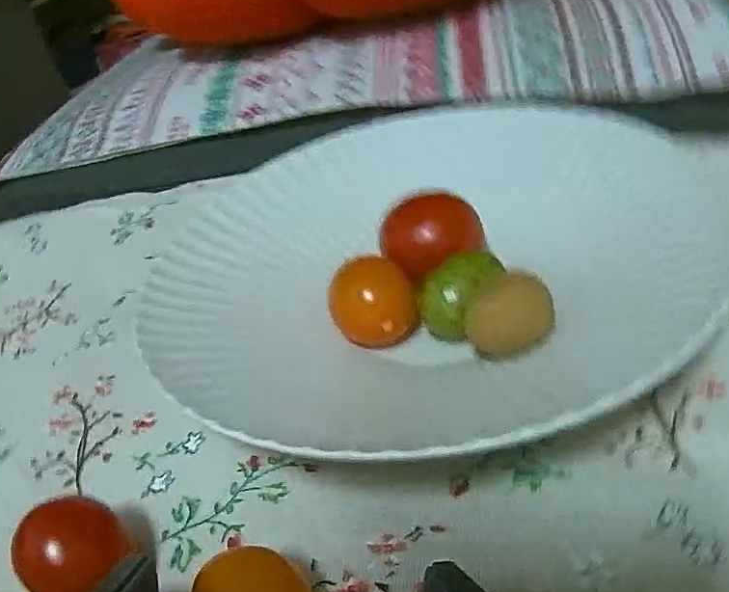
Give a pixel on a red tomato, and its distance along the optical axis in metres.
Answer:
(70, 549), 0.171 metres

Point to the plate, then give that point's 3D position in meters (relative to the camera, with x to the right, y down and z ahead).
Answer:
(632, 218), at (0.098, -0.031, 0.251)

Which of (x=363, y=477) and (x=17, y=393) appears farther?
(x=17, y=393)

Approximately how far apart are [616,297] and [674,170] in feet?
0.195

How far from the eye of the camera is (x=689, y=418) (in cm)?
20.1

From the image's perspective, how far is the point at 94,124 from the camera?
427 millimetres

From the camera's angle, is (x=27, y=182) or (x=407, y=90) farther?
(x=27, y=182)

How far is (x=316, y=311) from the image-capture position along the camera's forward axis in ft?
0.876

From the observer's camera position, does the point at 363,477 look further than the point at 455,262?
No

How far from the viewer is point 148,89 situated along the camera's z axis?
440 millimetres

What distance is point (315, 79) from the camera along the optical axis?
39.2 cm

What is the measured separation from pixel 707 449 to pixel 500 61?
245 millimetres

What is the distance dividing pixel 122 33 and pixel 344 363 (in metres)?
1.601

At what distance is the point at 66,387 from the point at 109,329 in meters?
0.039

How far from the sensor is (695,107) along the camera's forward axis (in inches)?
13.28

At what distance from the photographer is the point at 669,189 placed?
0.242m

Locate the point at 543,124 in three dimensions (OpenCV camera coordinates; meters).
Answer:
(0.078, -0.075, 0.301)

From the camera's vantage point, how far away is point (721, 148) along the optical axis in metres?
0.335

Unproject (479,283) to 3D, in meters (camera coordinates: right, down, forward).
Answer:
(0.036, -0.004, 0.223)
